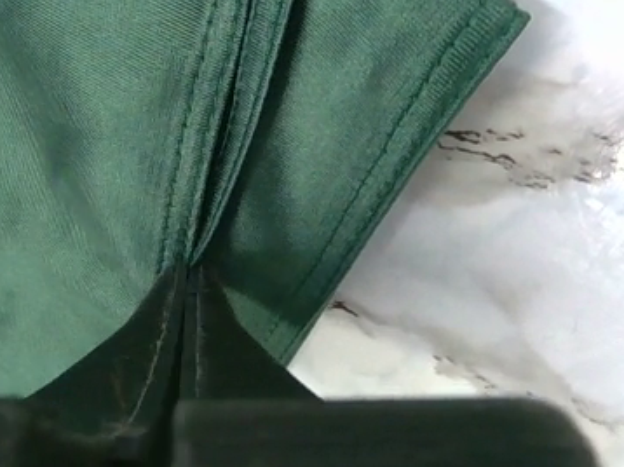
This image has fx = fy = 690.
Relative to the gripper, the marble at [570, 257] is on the right.
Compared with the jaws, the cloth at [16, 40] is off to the left.
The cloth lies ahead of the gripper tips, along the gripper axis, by 0.038 m.
